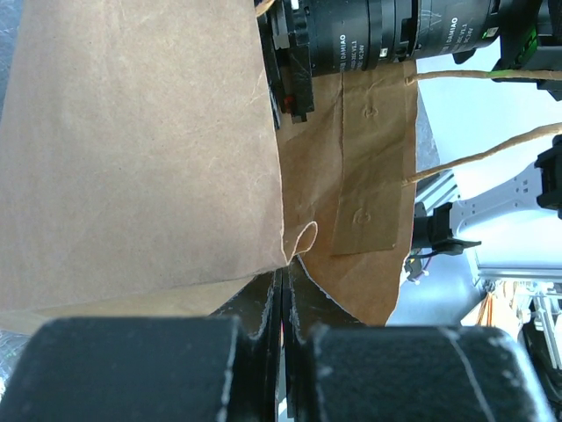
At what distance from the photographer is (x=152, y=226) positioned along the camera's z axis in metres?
0.120

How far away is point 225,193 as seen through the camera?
119mm

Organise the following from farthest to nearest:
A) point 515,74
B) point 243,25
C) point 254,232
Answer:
point 515,74 → point 243,25 → point 254,232

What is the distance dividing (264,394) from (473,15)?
0.199 metres

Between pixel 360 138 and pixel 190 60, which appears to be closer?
pixel 190 60

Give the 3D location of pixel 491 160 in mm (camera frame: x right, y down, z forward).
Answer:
(499, -126, 830)

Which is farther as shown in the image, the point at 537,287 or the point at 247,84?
the point at 537,287

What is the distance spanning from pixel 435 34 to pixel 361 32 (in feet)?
0.128

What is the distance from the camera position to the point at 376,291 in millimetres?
171

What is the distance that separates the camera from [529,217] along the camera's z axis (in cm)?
43.5

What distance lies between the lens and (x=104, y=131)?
0.126 meters

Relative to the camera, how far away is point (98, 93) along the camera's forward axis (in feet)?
0.418

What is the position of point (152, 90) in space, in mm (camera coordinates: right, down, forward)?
(-50, -46, 128)

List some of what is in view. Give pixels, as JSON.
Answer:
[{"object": "string handles", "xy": [475, 159]}]

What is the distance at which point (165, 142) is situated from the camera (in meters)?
0.125

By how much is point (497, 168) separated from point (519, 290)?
19.43 inches

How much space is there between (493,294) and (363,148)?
0.920m

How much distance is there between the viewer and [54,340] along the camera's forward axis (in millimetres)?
33
